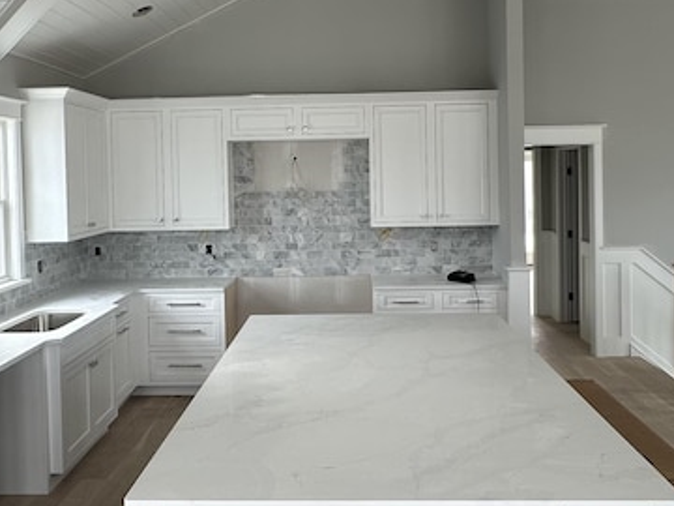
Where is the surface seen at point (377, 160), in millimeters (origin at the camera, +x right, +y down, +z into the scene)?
(295, -684, 7302)

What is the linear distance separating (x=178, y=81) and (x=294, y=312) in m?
2.05

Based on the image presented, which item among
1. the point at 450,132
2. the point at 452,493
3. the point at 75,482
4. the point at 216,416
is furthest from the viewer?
the point at 450,132

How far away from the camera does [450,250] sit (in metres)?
7.77

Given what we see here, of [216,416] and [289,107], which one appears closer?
[216,416]

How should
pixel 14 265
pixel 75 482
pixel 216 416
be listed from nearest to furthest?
pixel 216 416 < pixel 75 482 < pixel 14 265

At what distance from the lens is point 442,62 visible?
781 cm

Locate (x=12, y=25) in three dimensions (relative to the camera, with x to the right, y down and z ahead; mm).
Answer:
(-1691, -1184, 5079)

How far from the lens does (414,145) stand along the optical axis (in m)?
7.29

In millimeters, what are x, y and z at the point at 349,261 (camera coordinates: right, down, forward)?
(94, 67, 7818)

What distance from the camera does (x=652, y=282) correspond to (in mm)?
8308

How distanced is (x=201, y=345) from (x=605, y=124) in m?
3.78

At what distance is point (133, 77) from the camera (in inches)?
308

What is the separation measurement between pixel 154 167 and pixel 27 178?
49.2 inches

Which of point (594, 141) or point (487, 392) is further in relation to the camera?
point (594, 141)

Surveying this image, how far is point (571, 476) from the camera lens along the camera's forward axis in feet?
7.84

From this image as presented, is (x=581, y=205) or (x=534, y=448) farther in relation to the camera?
(x=581, y=205)

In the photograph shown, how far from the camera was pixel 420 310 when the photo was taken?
7.05m

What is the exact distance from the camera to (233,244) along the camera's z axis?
7.82 meters

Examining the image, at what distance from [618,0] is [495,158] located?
6.46 feet

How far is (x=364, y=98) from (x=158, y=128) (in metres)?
1.55

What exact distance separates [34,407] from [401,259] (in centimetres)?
360

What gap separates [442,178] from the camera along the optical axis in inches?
288
